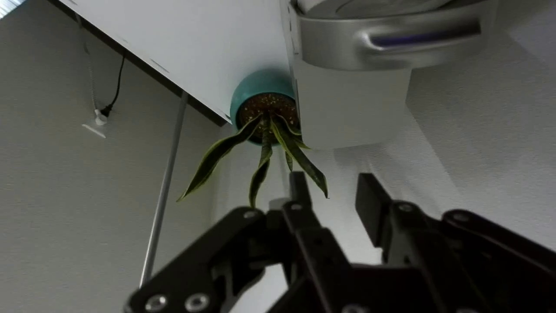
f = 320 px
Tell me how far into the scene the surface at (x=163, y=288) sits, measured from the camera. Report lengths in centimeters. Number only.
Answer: 8.3
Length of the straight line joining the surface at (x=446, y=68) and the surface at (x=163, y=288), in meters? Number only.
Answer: 0.812
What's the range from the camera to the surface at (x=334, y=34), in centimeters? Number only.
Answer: 16.5
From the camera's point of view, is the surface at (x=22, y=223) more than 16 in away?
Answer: yep
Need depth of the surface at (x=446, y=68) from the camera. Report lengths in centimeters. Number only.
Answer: 73.5
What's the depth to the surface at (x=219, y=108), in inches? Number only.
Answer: 27.5
